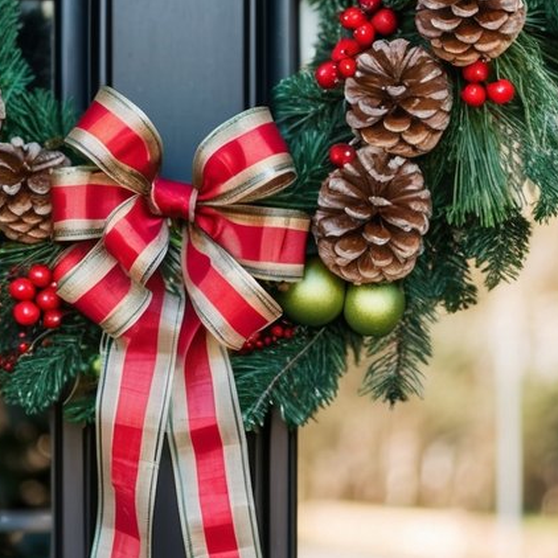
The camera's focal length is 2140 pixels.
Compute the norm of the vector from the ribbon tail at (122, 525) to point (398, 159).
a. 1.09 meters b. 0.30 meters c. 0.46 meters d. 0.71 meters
b
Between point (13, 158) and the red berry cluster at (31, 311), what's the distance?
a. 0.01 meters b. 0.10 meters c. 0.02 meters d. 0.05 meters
b
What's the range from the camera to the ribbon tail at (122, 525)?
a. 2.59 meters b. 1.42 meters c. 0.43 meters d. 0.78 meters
b
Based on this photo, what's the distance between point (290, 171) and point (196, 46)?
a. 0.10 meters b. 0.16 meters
b
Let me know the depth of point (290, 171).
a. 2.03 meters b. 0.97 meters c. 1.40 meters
c
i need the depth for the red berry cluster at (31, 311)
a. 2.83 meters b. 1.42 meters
b
